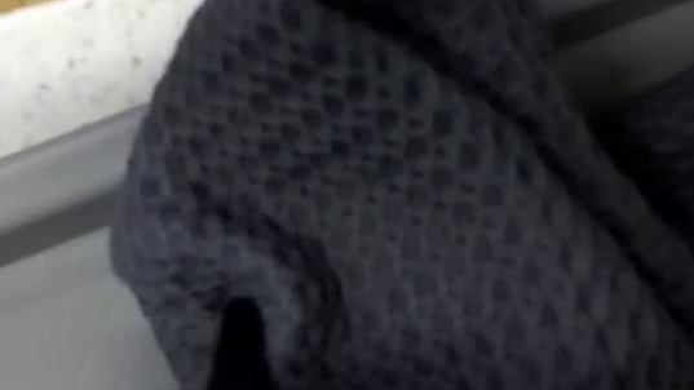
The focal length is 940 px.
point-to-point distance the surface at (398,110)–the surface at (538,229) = 1 inch
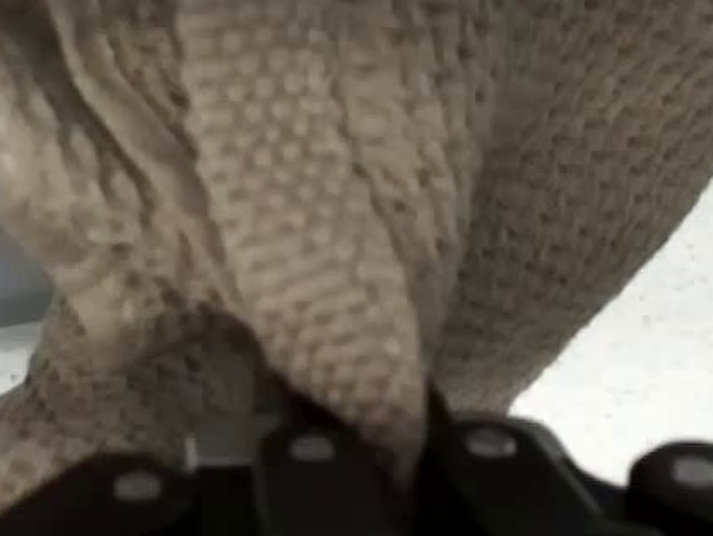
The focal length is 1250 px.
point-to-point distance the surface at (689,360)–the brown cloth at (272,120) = 14 inches
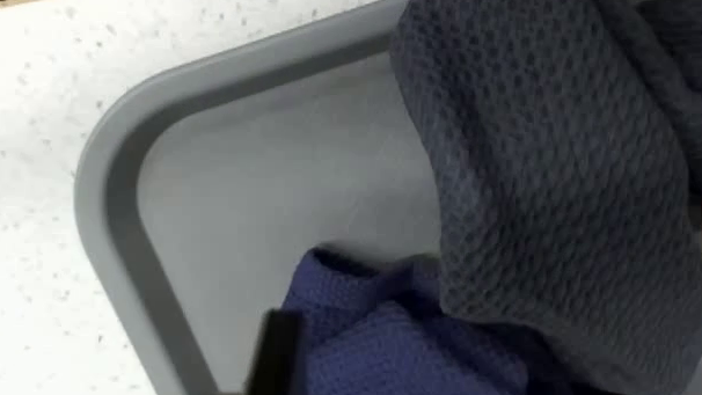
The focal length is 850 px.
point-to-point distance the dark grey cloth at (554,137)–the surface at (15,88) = 8 inches
